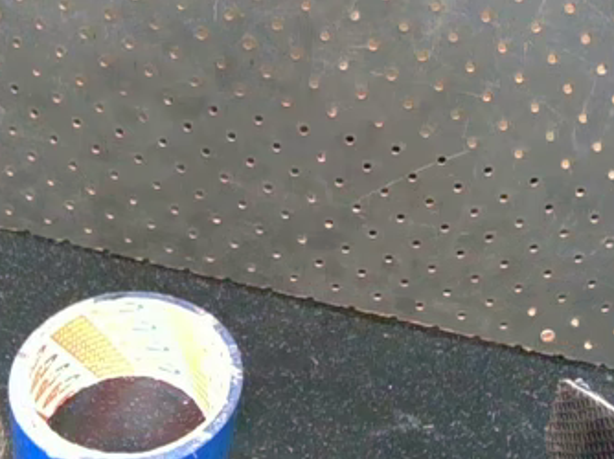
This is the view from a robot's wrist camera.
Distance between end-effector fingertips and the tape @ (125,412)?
Close to 202 mm.
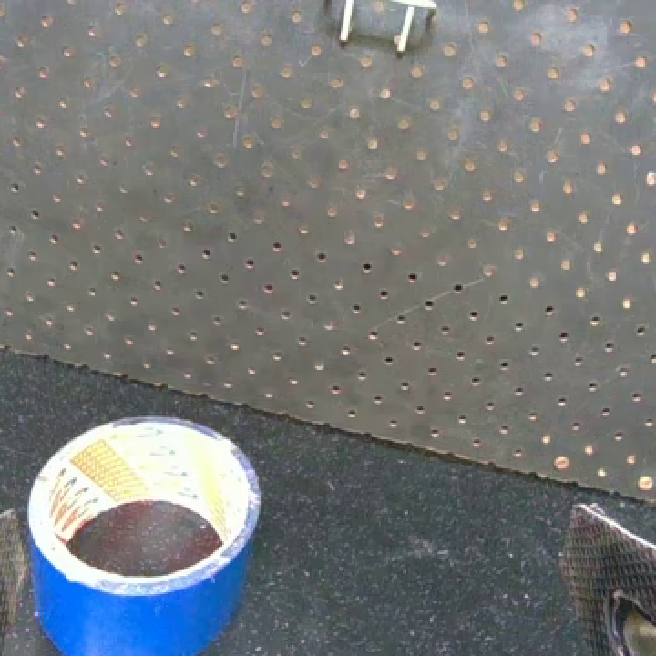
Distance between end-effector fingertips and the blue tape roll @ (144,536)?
Close to 202 mm.
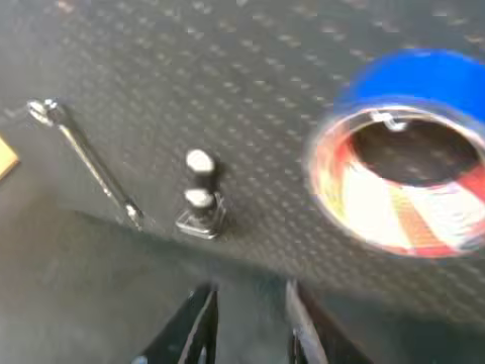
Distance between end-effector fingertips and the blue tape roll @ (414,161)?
Close to 141 mm.
